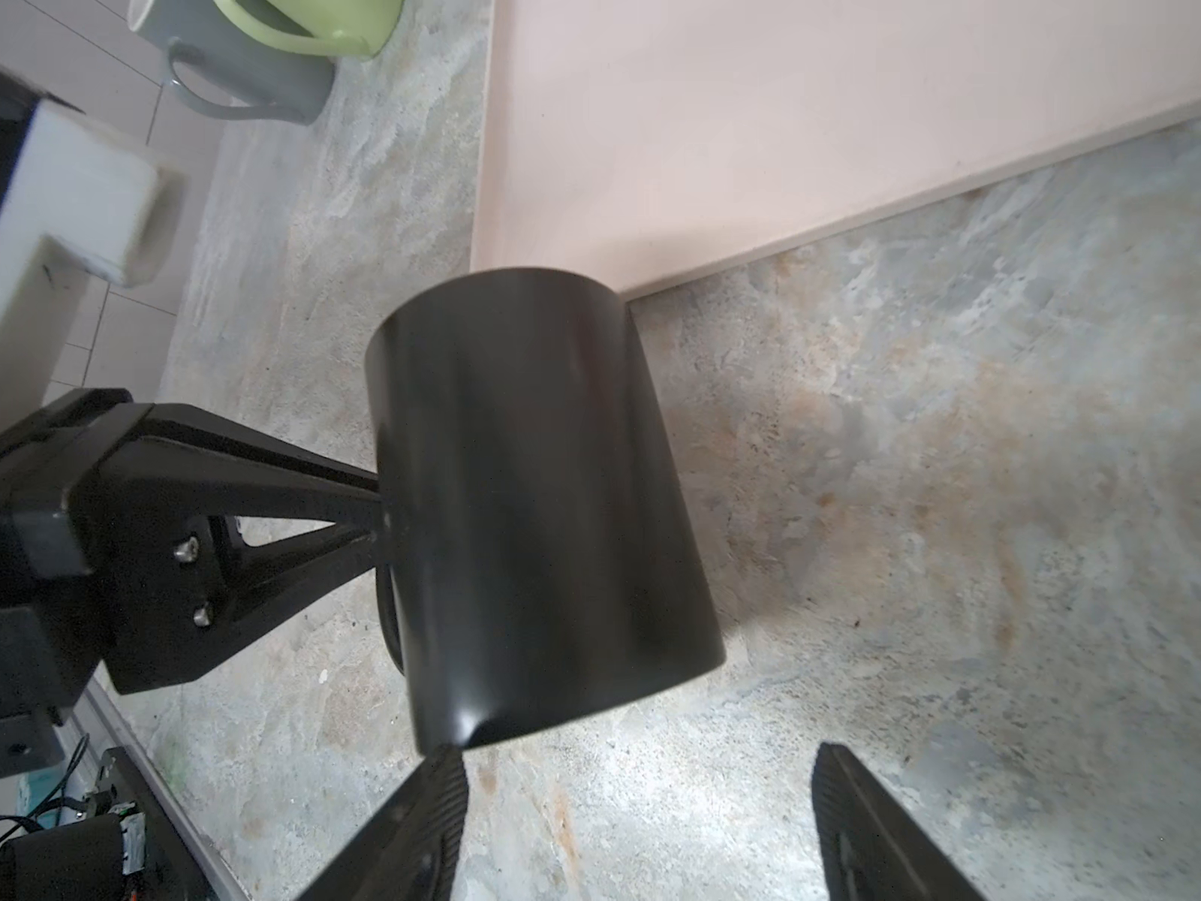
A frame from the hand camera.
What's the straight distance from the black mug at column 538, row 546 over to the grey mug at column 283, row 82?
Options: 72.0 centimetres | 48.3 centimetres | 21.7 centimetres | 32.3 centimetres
48.3 centimetres
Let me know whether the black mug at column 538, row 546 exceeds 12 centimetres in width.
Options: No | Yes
No
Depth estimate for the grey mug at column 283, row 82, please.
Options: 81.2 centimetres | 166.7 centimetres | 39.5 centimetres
39.5 centimetres
